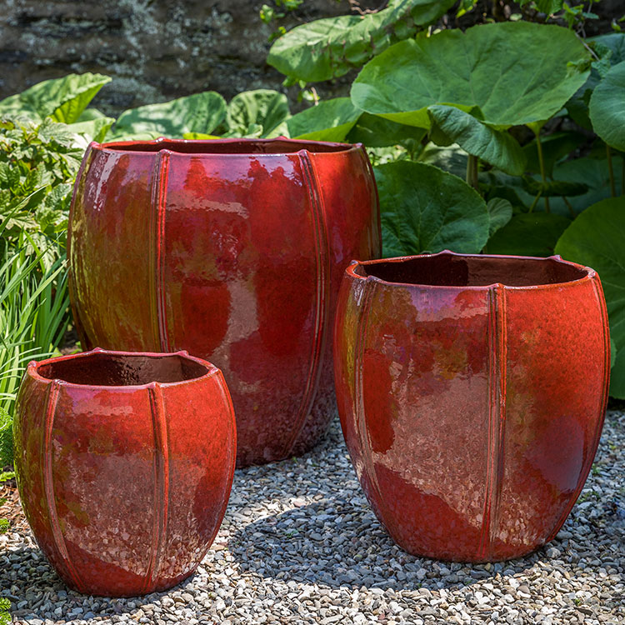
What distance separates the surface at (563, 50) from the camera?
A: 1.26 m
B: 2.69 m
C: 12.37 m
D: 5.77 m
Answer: B
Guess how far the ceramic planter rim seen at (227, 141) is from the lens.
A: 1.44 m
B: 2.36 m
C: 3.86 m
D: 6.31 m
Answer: B
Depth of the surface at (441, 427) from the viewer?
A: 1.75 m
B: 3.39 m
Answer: A
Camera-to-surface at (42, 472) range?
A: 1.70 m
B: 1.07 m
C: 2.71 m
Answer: A
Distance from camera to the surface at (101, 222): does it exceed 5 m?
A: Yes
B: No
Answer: B
